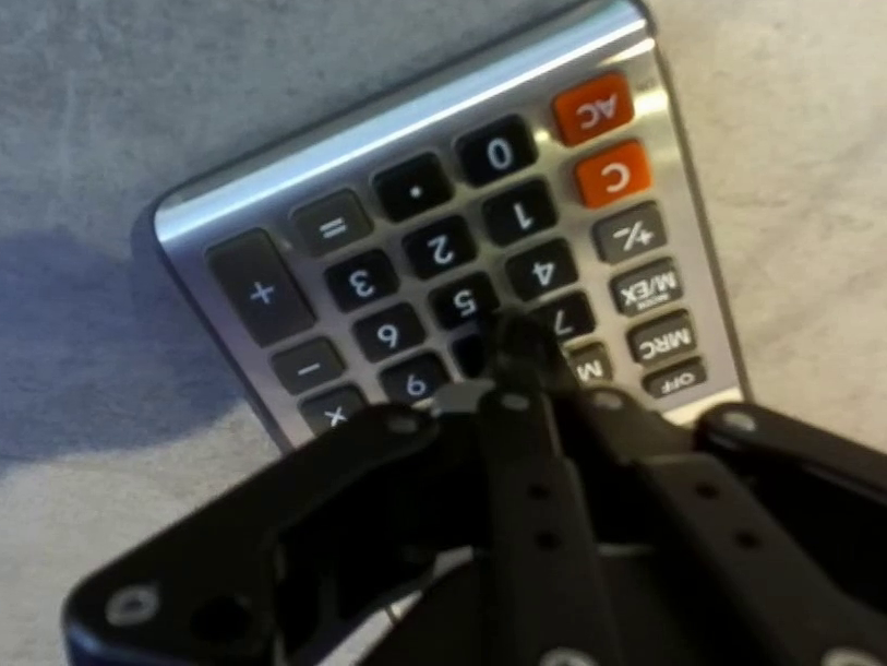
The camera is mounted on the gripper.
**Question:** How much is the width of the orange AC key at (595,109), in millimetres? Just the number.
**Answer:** 14

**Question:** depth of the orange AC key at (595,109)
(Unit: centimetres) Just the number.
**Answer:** 14.7

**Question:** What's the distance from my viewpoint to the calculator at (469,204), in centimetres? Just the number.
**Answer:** 15.5

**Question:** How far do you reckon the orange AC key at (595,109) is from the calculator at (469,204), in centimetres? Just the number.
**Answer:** 2.9

